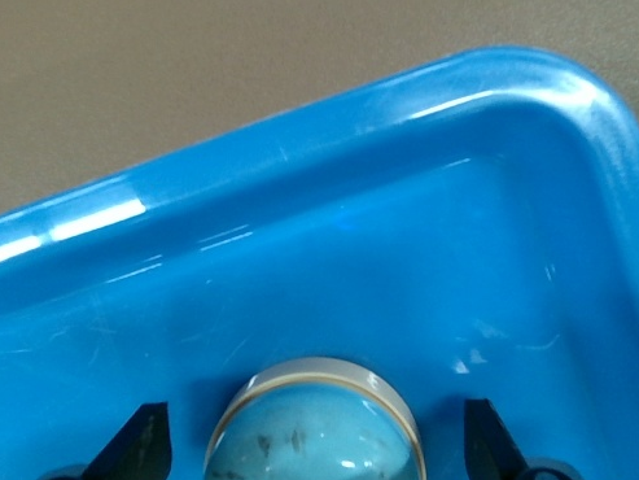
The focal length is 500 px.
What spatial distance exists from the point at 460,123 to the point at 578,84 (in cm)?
2.9

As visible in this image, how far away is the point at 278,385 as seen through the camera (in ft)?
0.464

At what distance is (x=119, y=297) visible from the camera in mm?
162

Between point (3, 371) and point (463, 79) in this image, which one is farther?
point (3, 371)

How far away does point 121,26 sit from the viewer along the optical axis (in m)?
0.159

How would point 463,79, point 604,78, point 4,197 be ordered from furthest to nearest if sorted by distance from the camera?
point 4,197, point 604,78, point 463,79

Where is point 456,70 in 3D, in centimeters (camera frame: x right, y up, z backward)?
(3.2, 4.0, -11.6)

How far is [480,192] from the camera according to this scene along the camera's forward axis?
0.483 feet

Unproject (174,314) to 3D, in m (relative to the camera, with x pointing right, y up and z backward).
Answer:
(-0.045, -0.023, -0.161)

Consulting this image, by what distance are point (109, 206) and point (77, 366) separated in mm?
68

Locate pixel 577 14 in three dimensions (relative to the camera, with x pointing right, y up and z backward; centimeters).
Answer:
(7.8, 6.8, -14.4)

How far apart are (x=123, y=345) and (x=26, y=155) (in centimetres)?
6.9

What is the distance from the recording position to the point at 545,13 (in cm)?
14.5

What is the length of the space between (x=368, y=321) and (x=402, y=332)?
0.036 feet

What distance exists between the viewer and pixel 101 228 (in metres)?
0.128

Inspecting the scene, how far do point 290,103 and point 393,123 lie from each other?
4.8 centimetres

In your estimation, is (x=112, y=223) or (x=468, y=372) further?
(x=468, y=372)

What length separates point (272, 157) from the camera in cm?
12.1

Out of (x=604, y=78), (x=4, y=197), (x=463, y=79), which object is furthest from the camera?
(x=4, y=197)

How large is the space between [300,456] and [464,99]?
0.093 meters

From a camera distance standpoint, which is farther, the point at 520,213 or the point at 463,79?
the point at 520,213

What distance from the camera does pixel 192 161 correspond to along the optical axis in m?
0.123

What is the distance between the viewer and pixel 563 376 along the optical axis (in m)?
0.149
